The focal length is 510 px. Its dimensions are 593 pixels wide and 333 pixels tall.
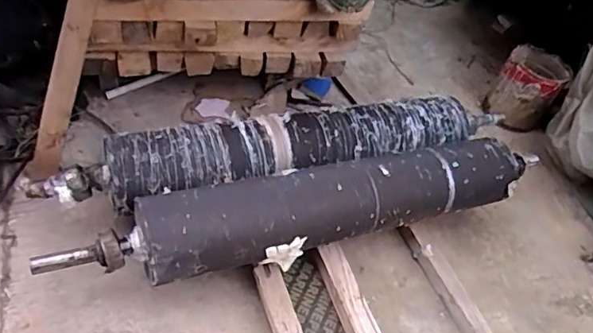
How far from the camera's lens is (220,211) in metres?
1.347

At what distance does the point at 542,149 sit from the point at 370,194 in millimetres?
1092

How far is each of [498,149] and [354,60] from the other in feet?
3.286

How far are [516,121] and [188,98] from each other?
4.657ft

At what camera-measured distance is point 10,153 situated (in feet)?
5.613

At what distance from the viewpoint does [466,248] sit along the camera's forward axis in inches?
70.04

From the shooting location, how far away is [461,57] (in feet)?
8.493

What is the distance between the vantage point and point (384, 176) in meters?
1.586

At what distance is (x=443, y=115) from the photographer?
182.5 cm

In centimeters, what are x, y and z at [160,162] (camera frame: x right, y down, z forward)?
(-38.7, -1.1, 145.6)

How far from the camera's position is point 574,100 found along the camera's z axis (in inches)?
81.66

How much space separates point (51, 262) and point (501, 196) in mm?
1413

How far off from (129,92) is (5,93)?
434 millimetres

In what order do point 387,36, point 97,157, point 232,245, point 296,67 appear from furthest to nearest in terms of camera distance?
point 387,36, point 296,67, point 97,157, point 232,245

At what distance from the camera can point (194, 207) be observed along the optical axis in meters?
1.348

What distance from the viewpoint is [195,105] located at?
2.065 m

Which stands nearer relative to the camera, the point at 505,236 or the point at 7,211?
the point at 7,211

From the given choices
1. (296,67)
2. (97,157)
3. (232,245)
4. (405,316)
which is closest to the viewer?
(232,245)

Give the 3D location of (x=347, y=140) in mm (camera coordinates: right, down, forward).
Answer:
(169, -87, 1680)

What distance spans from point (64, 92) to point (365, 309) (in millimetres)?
1124

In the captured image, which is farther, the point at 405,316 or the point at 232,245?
the point at 405,316

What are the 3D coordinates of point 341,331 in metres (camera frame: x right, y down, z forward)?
(0.133, 0.487, 1.502)
